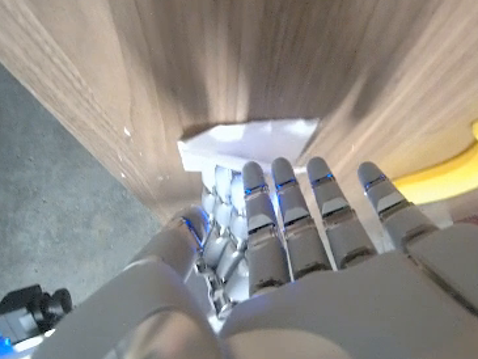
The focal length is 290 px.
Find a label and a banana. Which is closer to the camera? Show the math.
Label: pixel (248, 142), depth: about 22.4 cm
Banana: pixel (448, 168), depth: about 30.0 cm
Compare the depths: 22.4 < 30.0
Answer: label
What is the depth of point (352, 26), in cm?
13.6
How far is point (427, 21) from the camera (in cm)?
13.8
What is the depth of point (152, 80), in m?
0.154
